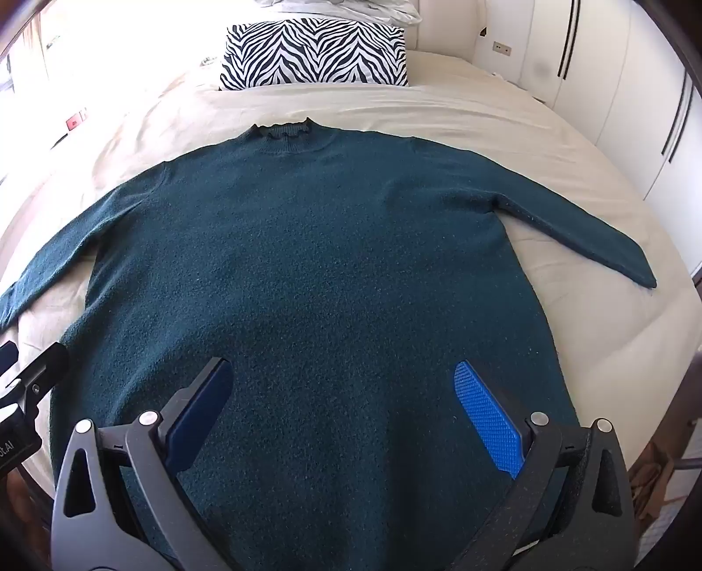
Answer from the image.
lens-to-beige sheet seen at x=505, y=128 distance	448 mm.
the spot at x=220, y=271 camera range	222 mm.
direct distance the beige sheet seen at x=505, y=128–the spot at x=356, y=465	648 mm.
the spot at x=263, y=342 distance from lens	185 mm.
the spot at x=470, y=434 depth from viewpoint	149 mm.
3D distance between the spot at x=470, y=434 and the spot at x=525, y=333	97 mm.
